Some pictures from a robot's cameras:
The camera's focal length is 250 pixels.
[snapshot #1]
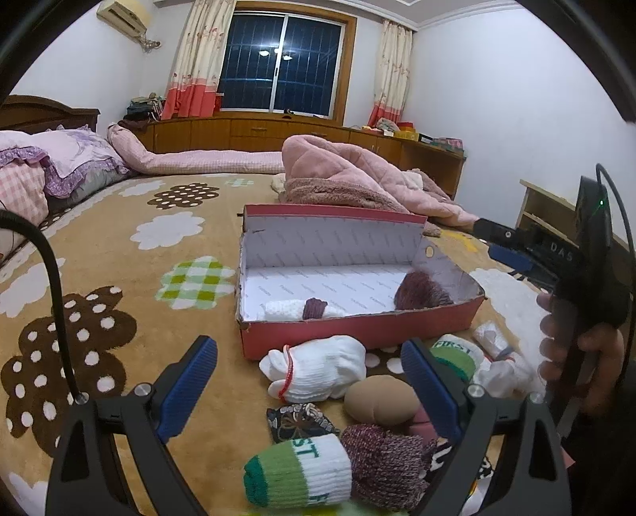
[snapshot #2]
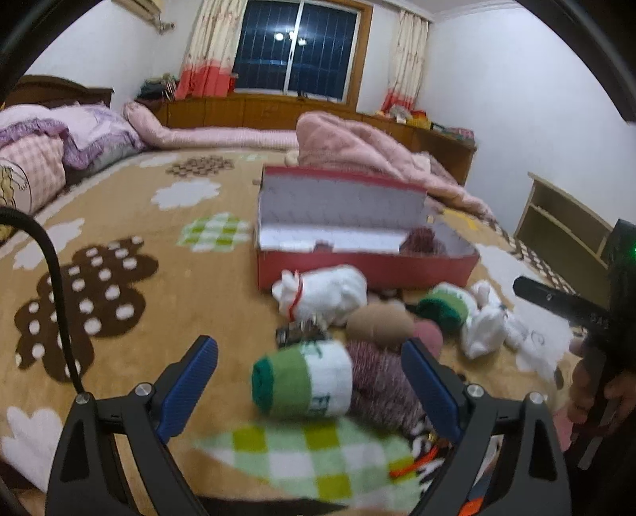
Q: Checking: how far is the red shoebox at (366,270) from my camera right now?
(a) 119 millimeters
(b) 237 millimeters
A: b
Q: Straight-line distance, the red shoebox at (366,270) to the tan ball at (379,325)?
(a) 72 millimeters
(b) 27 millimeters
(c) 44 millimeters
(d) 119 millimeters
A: a
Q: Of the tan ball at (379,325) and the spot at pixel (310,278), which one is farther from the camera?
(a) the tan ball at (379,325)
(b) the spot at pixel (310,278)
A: b
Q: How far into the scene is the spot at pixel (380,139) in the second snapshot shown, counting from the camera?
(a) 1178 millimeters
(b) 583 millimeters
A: b
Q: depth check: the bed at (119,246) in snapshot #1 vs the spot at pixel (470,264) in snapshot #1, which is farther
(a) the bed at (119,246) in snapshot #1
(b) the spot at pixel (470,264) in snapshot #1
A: b
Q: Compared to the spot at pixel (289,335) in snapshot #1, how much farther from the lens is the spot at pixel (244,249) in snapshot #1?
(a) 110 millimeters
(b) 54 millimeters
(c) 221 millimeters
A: a
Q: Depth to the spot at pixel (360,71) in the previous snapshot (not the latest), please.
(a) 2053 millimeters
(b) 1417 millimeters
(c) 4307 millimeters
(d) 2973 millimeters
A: a
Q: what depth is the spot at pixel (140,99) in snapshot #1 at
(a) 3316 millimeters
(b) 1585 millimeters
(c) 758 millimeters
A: b
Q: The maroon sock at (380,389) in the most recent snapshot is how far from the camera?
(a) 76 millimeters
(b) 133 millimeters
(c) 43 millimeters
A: b
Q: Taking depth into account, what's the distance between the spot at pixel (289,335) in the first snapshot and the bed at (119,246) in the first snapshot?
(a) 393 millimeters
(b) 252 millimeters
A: a
